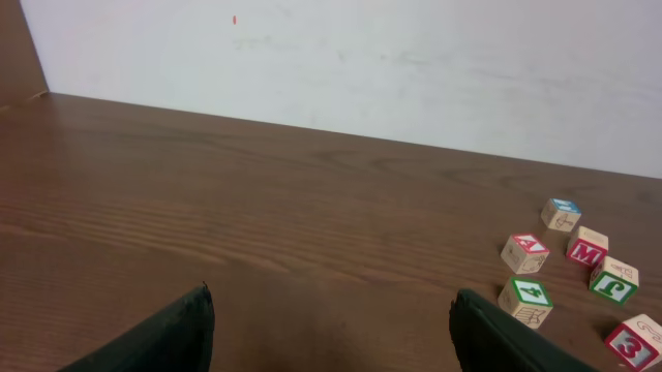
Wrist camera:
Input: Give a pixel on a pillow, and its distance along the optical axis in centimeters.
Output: pillow not visible
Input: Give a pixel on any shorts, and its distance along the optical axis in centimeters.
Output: not in frame
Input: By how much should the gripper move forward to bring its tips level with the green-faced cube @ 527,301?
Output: 14.3 centimeters
